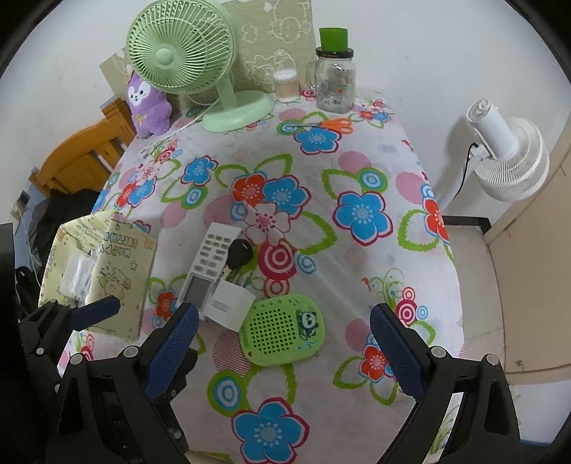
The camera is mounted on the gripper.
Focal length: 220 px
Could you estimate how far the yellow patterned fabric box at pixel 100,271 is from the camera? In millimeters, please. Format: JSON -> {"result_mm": 186}
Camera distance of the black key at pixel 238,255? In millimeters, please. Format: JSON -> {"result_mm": 260}
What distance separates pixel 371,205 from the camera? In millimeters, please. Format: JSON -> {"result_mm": 282}
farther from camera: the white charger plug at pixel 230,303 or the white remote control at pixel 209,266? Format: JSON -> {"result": "white remote control"}
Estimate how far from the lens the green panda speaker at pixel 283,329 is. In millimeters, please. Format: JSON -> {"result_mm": 220}
